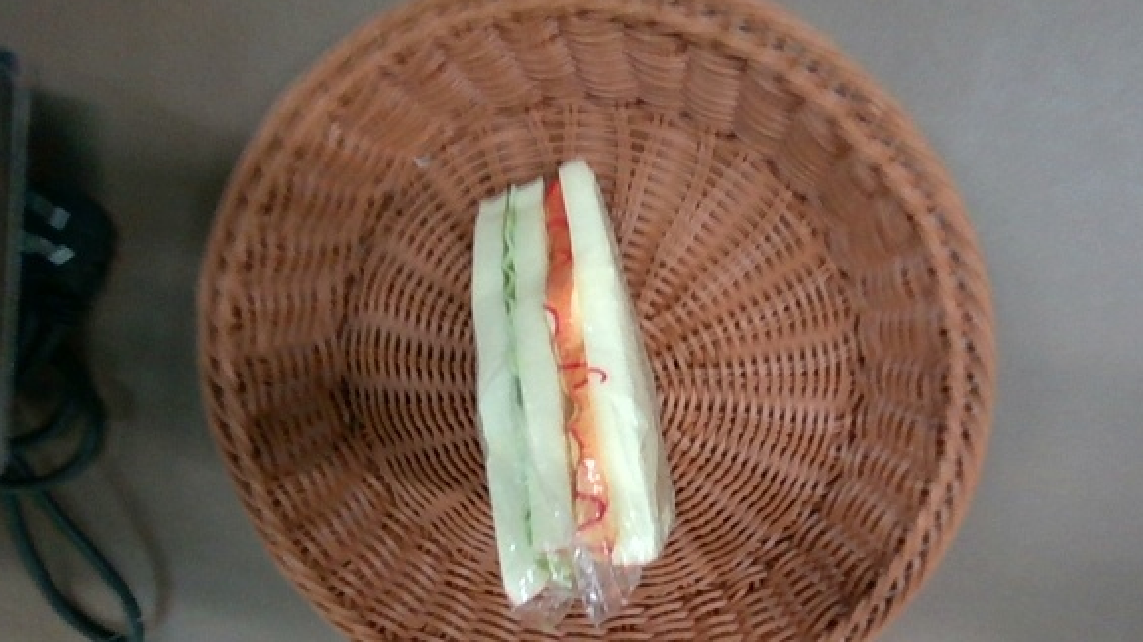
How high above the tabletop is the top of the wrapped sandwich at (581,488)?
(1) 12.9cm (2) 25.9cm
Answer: 1
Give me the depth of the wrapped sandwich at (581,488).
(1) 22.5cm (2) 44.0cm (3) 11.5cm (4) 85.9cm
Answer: 1
